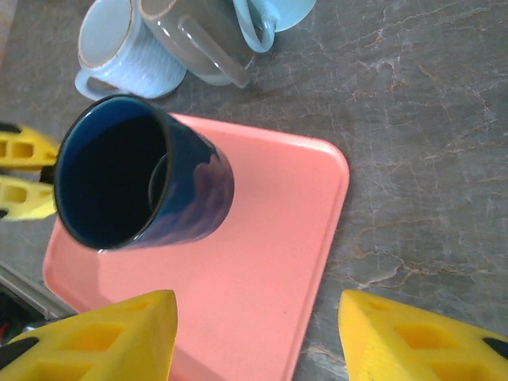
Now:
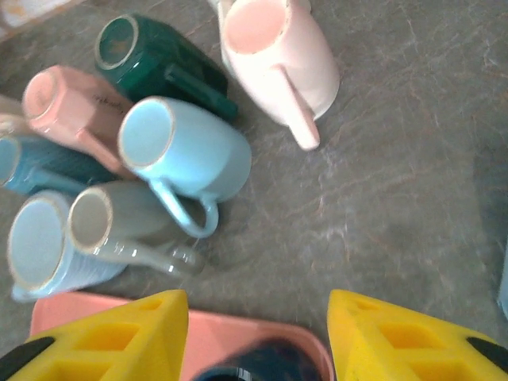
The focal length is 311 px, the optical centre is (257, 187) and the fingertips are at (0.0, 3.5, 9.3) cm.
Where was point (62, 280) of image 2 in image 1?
[120, 64]
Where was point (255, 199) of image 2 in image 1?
[313, 30]
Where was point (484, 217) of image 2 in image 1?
out of view
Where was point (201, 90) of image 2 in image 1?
out of view
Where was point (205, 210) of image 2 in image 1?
[265, 26]
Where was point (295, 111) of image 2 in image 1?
out of view
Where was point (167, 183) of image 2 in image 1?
out of view
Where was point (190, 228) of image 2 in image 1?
[249, 32]
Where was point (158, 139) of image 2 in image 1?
out of view
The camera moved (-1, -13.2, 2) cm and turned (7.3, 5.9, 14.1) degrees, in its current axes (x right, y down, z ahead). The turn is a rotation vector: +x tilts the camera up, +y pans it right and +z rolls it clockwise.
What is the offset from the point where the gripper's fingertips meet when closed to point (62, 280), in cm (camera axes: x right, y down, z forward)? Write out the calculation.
Match in image 1: (120, 64)
Lens distortion: small
With the camera's turn undone = (120, 64) rotated by (-7.3, -5.9, -14.1) degrees = (64, 143)
Parallax in y = 143 − 280 = -137 px
Pixels from centre = 143 − 187 = -44 px
Depth = (focal length × move down − pixels from centre × move ahead) / parallax = (311 × (-13.2) − (-44) × 2) / (-137) = (-4105.2 − (-88)) / (-137) = -4017.2 / (-137) = 29.3 cm
Right of the camera ≈ -18.6 cm
Down from the camera ≈ 8.8 cm
From the fingertips = (right, down, depth) − fingertips = (-18.6, 8.8, 29.3) − (0.0, 3.5, 9.3) = (-18.6, 5.3, 20.0) cm
Would the fingertips close on that exact spot? no
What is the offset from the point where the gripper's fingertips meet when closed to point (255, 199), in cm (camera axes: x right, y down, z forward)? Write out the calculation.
Match in image 1: (313, 30)
Lens distortion: small
With the camera's turn undone = (313, 30) rotated by (-7.3, -5.9, -14.1) degrees = (246, 73)
Parallax in y = 73 − 199 = -126 px
Pixels from centre = 73 − 187 = -114 px
Depth = (focal length × move down − pixels from centre × move ahead) / parallax = (311 × (-13.2) − (-114) × 2) / (-126) = (-4105.2 − (-228)) / (-126) = -3877.2 / (-126) = 30.8 cm
Right of the camera = (x − centre x) × depth / focal length = (255 − 257) × 30.8 / 311 = -0.2 cm
Down from the camera = (y − centre y) × depth / focal length = (199 − 187) × 30.8 / 311 = 1.2 cm
From the fingertips = (right, down, depth) − fingertips = (-0.2, 1.2, 30.8) − (0.0, 3.5, 9.3) = (-0.2, -2.3, 21.5) cm
Would the fingertips close on that exact spot? no
